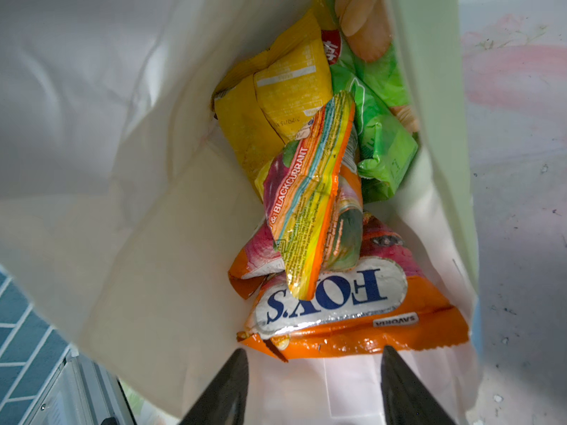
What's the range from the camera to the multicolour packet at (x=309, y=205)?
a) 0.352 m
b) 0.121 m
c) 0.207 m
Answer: b
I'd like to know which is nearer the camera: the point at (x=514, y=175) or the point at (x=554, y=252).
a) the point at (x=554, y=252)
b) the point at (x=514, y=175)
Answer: a
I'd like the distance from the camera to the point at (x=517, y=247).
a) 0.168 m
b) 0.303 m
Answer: a
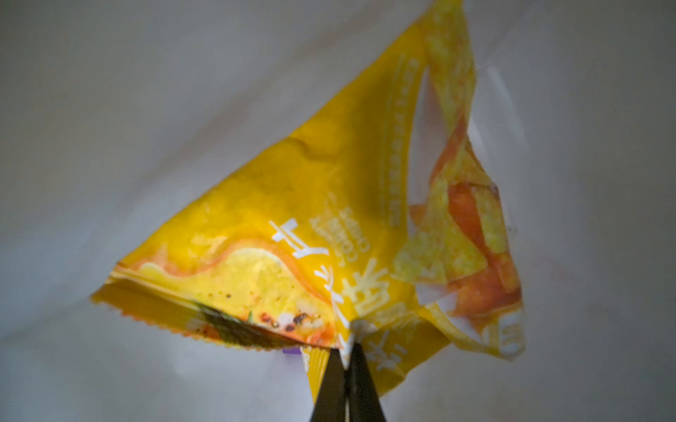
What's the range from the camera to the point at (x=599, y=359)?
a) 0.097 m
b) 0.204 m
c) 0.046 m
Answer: b
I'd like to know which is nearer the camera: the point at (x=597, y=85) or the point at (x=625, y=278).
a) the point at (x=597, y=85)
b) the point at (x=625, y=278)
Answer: b
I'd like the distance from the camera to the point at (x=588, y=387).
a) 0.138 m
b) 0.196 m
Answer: b
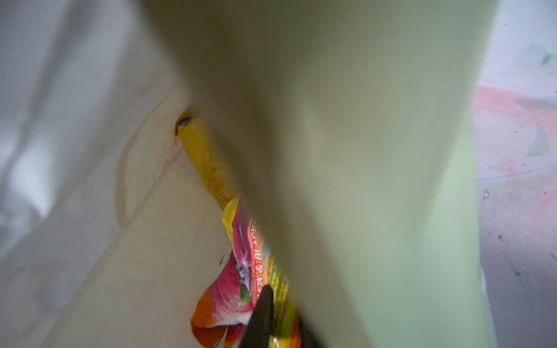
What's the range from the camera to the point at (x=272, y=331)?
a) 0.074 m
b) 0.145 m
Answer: a
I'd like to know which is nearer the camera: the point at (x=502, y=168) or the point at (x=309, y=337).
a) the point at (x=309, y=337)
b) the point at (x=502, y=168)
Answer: a
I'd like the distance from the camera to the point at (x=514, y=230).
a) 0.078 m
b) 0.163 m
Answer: b
